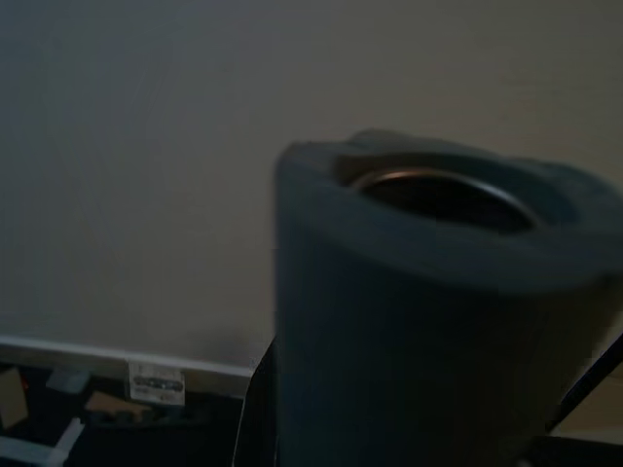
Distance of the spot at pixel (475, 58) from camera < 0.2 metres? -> no
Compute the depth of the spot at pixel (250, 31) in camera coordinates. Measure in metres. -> 0.364 metres
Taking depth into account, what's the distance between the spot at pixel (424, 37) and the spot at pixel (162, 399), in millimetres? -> 740 millimetres
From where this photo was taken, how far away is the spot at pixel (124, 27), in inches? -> 14.9 inches
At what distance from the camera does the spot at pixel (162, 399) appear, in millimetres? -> 746 millimetres
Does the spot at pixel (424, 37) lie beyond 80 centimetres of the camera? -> no
